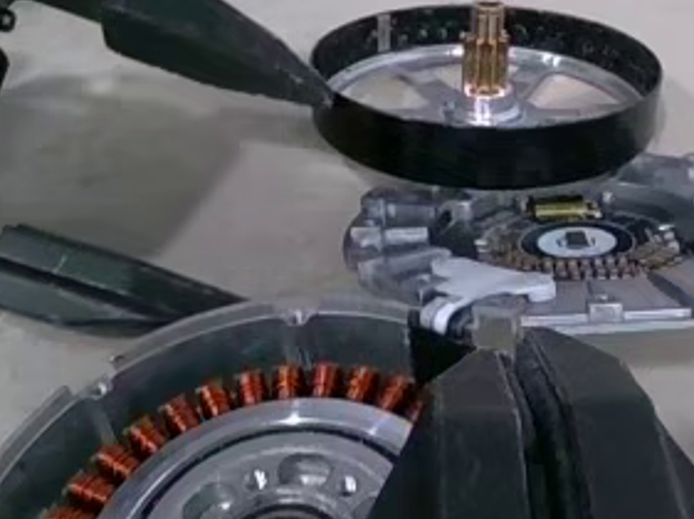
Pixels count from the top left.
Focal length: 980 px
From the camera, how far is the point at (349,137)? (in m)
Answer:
0.205
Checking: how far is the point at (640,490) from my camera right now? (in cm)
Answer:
6.6
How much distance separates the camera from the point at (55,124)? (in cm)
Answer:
23.8
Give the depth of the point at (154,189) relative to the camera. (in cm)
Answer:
21.5
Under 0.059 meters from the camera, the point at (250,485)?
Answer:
no
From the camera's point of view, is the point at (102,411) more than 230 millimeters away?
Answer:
no
